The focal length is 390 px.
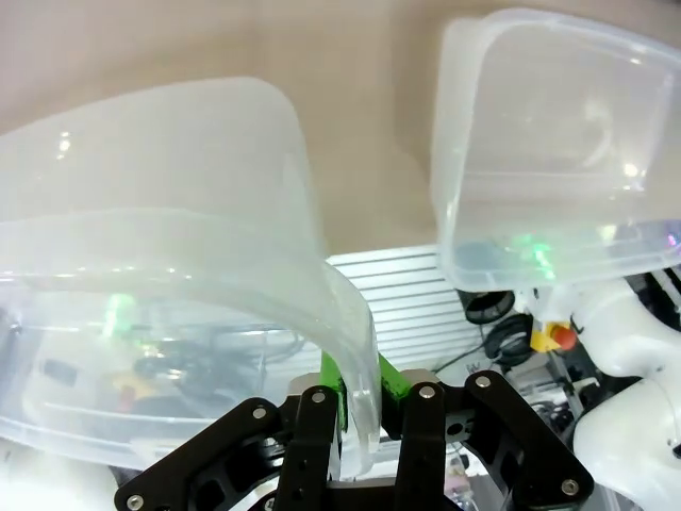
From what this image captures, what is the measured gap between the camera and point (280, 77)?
0.264m

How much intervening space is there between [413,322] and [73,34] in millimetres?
646

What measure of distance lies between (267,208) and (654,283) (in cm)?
56.3

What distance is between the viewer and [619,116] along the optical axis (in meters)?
0.299

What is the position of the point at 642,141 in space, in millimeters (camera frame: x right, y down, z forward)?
(324, -132, 318)

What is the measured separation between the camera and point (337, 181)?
1.080ft

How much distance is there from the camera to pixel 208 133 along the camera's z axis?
0.939 feet

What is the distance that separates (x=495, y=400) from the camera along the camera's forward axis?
100 mm

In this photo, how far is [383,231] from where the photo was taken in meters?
0.369

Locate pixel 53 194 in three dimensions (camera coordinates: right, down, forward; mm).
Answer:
(-289, -67, 300)

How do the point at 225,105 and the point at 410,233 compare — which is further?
the point at 410,233

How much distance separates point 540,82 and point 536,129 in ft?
0.149

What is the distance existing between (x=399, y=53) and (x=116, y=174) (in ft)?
0.855

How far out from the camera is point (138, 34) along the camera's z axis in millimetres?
225

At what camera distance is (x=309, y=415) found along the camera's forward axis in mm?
99

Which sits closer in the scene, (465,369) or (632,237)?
(632,237)

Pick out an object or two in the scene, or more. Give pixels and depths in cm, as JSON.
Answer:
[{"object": "tub", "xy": [553, 150], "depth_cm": 32.4}]
